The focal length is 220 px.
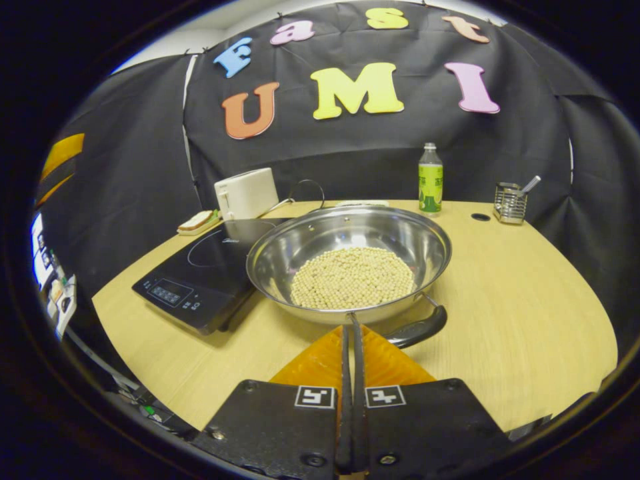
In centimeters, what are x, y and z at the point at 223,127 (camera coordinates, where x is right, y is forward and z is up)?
(-47.0, 79.6, 58.8)

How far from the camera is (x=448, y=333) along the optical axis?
7.20 inches

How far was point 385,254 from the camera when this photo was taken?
33.7 cm

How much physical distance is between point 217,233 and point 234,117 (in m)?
0.706

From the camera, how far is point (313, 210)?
2.305 feet

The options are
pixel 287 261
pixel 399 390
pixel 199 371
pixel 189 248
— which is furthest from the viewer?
pixel 189 248

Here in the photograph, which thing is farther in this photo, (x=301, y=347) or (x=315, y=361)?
(x=301, y=347)

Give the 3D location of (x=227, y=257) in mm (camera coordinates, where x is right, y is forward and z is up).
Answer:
(-161, 343, -32)

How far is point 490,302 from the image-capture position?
0.665ft

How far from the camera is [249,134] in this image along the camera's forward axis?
0.813m

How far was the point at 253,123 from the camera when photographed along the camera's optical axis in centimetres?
78.6

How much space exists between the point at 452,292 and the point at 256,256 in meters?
0.276

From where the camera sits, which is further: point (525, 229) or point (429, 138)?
point (429, 138)

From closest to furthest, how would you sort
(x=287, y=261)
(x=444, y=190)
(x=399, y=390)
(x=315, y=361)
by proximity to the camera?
(x=399, y=390), (x=315, y=361), (x=287, y=261), (x=444, y=190)

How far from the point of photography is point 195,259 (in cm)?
34.7

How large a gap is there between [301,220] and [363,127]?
586 mm

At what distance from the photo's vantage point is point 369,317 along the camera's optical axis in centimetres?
17.5

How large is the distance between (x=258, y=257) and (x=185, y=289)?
12.5cm

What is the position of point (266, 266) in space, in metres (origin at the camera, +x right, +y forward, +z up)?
(-0.077, 0.297, -0.042)

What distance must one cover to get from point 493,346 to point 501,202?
448mm

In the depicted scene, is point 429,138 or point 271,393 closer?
point 271,393

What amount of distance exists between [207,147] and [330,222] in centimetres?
86.7

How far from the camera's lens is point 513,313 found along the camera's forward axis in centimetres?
17.0
